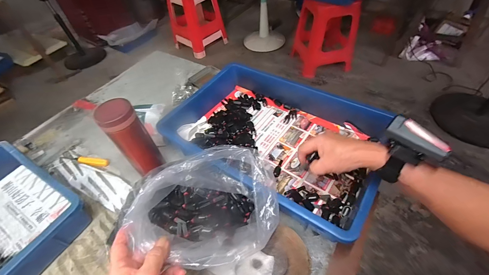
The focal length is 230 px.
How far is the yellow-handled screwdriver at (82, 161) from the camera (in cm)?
54.0
